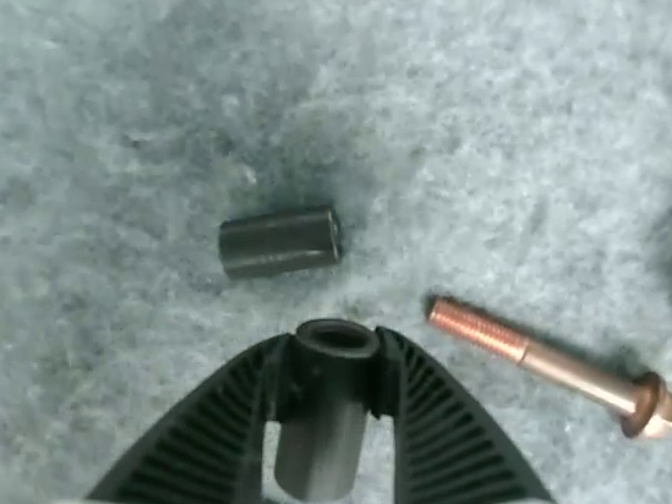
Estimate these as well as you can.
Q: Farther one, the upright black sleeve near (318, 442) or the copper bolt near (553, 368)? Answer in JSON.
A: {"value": "copper bolt"}
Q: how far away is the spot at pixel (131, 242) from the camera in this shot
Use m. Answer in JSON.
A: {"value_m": 0.176}
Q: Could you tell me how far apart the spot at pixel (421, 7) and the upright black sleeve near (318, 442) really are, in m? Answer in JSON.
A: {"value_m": 0.128}
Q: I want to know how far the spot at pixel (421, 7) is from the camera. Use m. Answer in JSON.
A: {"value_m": 0.166}
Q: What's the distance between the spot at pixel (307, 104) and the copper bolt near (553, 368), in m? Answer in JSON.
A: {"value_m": 0.107}
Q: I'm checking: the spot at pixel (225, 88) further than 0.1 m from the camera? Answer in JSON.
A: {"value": true}
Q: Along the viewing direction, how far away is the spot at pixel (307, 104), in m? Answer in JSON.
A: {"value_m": 0.170}
